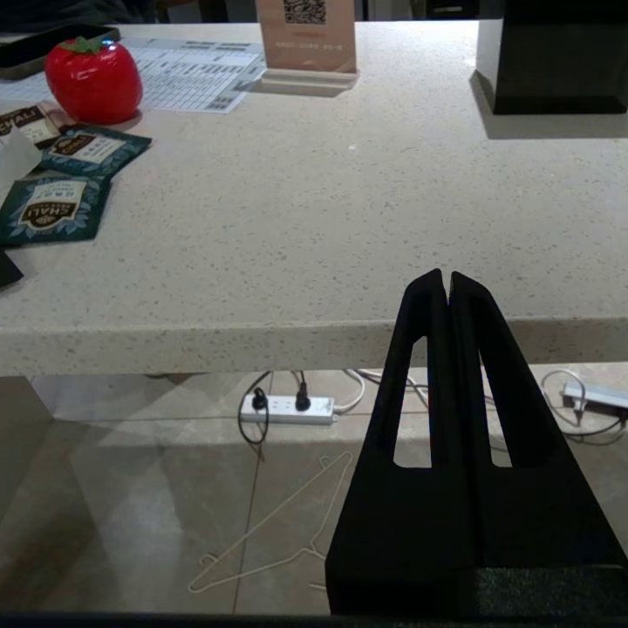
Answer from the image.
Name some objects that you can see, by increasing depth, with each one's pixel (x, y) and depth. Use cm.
1. green tea bag packet: [85, 150], 47.1 cm
2. red tomato ornament: [94, 82], 49.4 cm
3. QR code sign stand: [310, 48], 59.0 cm
4. white power strip: [282, 409], 132.4 cm

